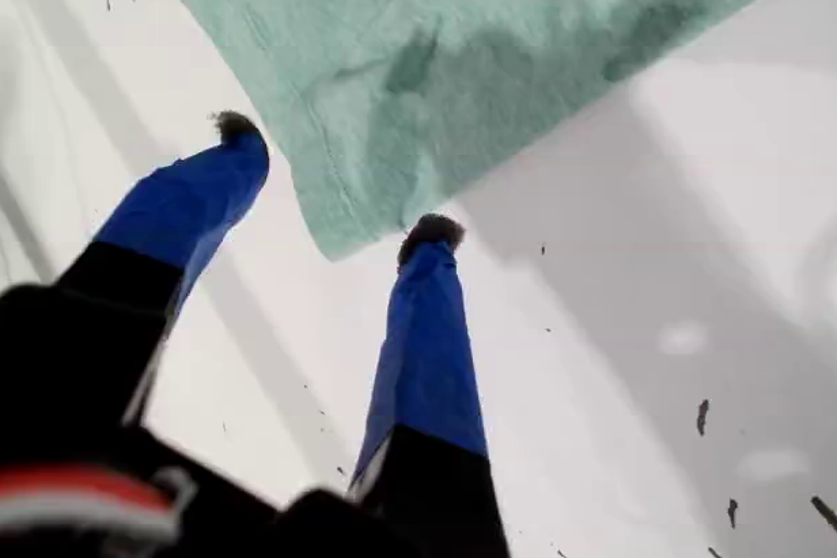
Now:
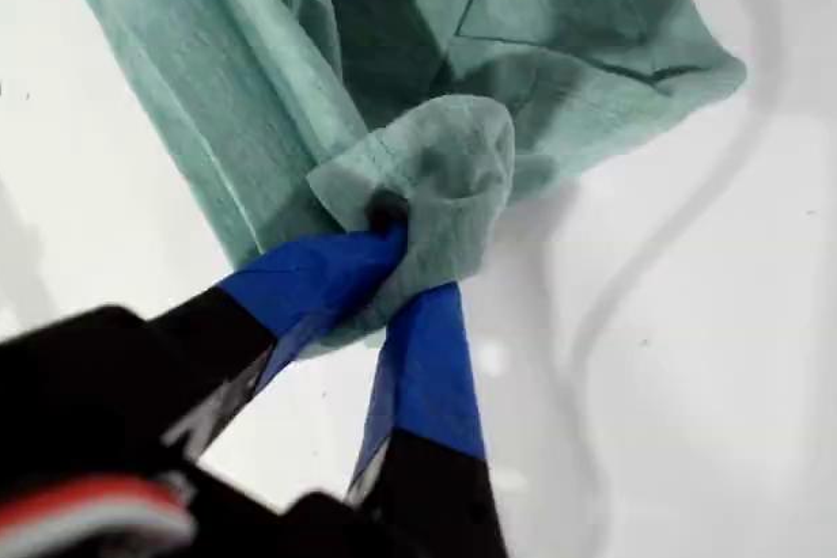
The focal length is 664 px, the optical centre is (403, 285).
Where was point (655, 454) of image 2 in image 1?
out of view
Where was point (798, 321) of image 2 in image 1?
out of view
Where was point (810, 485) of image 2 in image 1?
out of view
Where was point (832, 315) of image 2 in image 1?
out of view
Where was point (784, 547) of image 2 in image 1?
out of view
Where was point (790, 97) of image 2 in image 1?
out of view
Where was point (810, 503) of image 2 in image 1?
out of view
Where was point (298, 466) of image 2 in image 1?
[536, 429]
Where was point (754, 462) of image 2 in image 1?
out of view
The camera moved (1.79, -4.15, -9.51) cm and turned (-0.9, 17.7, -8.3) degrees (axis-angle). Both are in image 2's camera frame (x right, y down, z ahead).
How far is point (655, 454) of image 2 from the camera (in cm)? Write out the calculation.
Match in image 1: out of view, so can't triangulate
Depth ≈ 26.1 cm
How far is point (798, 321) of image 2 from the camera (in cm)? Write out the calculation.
Match in image 1: out of view, so can't triangulate
Depth ≈ 22.7 cm
